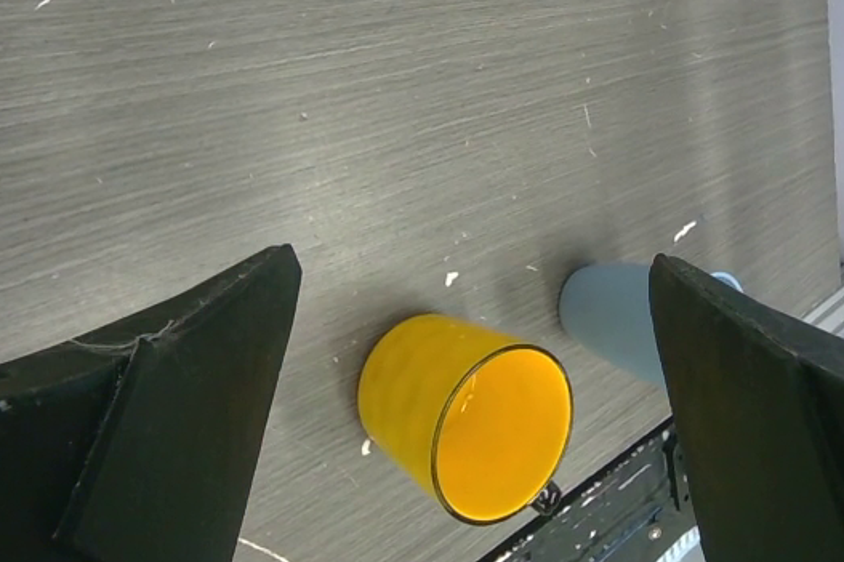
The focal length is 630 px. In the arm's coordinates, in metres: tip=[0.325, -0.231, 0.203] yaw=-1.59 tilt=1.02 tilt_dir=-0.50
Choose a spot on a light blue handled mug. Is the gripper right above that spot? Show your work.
Light blue handled mug: pixel (604, 300)
Where the gripper would land: (237, 216)
Gap right in the picture: about 0.214 m
Gap up in the picture: about -0.057 m
Picture right, in the arm's axes = (cos(yaw), sin(yaw)) = (cos(-1.59), sin(-1.59)) = (-0.019, -1.000)
Picture up, in the arm's axes = (-sin(yaw), cos(yaw)) = (1.000, -0.019)
Move = gap right * picture right + gap up * picture up = 0.214 * (-0.019, -1.000) + (-0.057) * (1.000, -0.019) = (-0.061, -0.213) m
Goal = tip + move = (0.325, -0.231) + (-0.061, -0.213) = (0.264, -0.444) m
Length of the move = sqrt((-0.061)^2 + (-0.213)^2) = 0.222 m
Lined up (within 0.02 m)? 0.222 >= 0.02, so no
